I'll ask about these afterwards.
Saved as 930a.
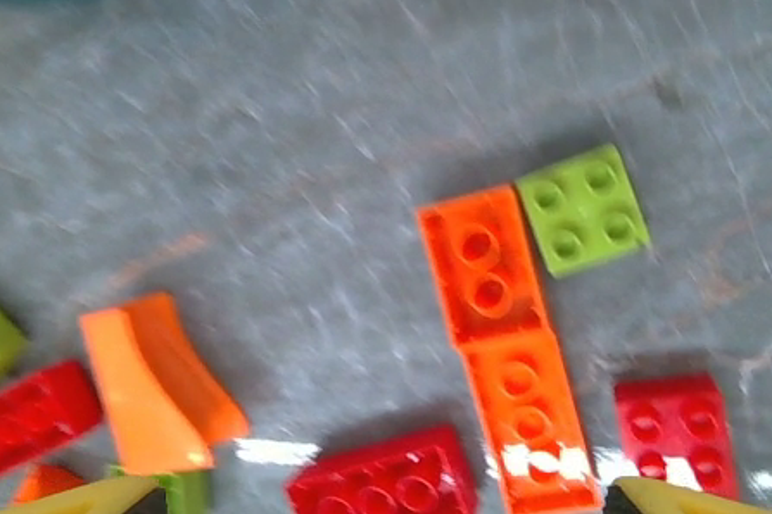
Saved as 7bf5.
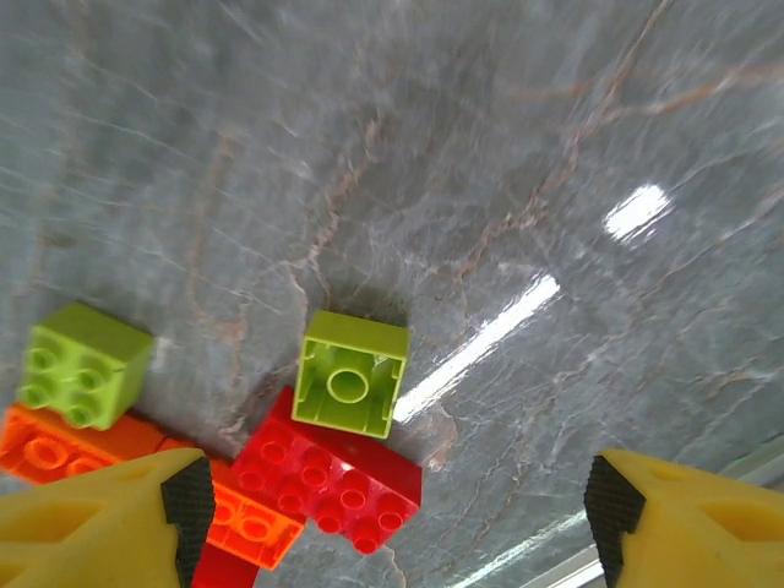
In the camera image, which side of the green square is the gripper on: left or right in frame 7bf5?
Right.
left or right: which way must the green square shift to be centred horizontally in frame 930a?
Left.
